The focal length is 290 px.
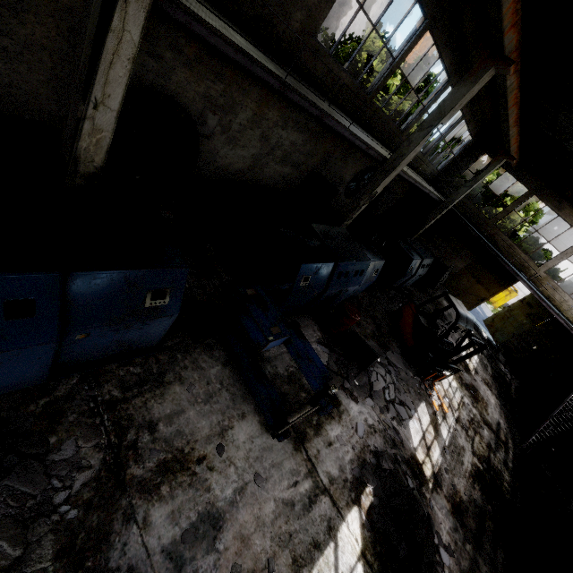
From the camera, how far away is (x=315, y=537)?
4.60 metres

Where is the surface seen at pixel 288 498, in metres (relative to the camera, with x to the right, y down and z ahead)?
(0.04, 3.50, 4.73)

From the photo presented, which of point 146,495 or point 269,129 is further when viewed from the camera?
point 269,129

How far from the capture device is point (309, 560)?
171 inches

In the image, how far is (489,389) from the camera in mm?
13609

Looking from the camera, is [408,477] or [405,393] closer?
[408,477]

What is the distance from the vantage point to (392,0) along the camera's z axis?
324 inches

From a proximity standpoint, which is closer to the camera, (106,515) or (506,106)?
(106,515)

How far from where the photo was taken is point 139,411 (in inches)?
166

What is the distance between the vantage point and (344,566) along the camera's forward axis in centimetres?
459

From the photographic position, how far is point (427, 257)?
14.9 meters

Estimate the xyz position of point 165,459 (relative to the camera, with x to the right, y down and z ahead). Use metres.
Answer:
(-1.71, 2.44, 4.03)

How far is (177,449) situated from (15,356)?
2388 mm

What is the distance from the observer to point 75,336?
3457mm

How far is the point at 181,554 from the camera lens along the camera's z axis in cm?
352

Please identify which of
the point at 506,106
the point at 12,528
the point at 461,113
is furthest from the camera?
the point at 461,113

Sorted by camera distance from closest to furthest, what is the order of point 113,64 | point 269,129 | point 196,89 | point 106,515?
1. point 106,515
2. point 113,64
3. point 196,89
4. point 269,129

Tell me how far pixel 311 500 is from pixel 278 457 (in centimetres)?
88

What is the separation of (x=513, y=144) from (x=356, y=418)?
16.2m

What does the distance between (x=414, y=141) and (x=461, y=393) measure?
970 centimetres

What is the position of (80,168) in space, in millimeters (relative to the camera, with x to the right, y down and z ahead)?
(-3216, -1835, 4465)

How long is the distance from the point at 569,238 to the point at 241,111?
70.2 metres

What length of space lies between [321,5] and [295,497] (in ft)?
36.0
